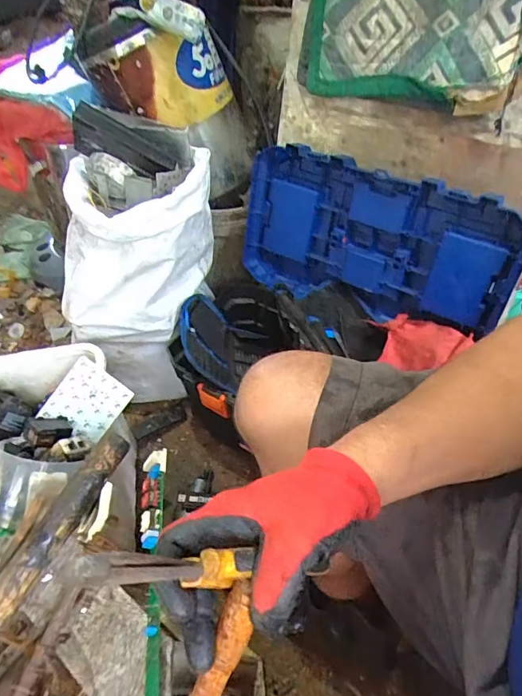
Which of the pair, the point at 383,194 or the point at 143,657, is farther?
the point at 383,194

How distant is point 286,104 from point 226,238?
0.281m

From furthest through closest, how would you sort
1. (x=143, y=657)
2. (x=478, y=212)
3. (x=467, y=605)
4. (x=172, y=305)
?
(x=172, y=305) → (x=478, y=212) → (x=143, y=657) → (x=467, y=605)

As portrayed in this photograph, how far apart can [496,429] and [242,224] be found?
71.5 cm

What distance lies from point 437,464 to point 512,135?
0.568m

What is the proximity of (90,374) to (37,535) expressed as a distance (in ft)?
0.894

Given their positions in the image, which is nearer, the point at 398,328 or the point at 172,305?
the point at 398,328

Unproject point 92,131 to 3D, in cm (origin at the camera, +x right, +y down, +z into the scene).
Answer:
(-27.2, -35.1, 75.3)

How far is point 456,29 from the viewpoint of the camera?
24.92 inches

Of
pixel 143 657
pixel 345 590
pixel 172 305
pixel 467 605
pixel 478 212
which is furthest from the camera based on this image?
pixel 172 305

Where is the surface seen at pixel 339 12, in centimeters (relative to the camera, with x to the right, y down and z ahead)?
(12.9, -54.8, 75.9)

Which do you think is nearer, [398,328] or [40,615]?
[40,615]

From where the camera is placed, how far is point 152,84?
0.791 m

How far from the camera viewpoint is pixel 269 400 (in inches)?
16.95

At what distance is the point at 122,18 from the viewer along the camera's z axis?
0.753m

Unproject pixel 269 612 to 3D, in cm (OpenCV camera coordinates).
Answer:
(0.5, 15.5, 27.2)

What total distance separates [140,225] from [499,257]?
54.0 centimetres

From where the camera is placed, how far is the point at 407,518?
0.399 metres

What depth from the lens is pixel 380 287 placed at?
82.4 centimetres

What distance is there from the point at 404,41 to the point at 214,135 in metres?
0.360

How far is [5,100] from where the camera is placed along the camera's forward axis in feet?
2.980

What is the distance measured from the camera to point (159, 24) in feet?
2.363

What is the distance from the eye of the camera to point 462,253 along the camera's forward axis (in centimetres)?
73.2
